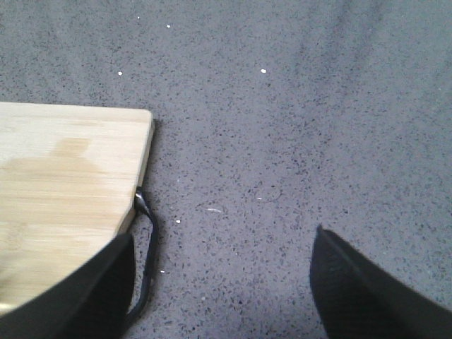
to reach the cutting board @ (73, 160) do the jaws go right? Answer yes or no.
Answer:
no
How far forward is the cutting board, measured from the fingertips along where the gripper points in mm? No need to be exact. Leave out the unit.
Answer:
158
